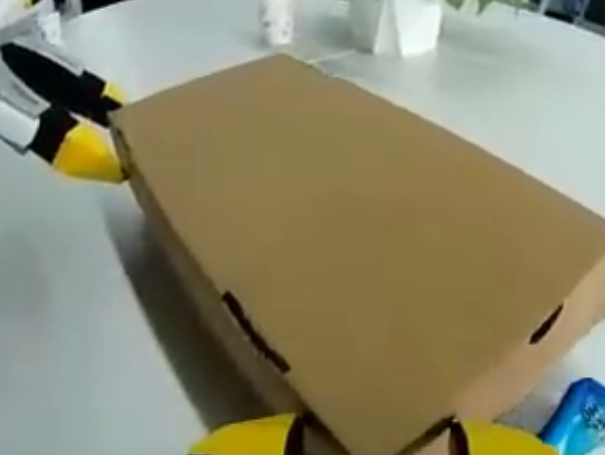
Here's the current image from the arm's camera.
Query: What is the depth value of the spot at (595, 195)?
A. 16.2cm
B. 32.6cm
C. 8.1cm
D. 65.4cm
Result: B.
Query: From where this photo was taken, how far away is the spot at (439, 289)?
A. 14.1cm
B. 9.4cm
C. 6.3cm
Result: A.
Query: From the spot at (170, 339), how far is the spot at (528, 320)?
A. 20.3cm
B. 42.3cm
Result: A.
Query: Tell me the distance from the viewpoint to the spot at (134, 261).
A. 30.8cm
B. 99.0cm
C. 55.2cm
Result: A.
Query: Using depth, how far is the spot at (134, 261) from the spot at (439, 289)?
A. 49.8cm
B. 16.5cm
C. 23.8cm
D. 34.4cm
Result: C.
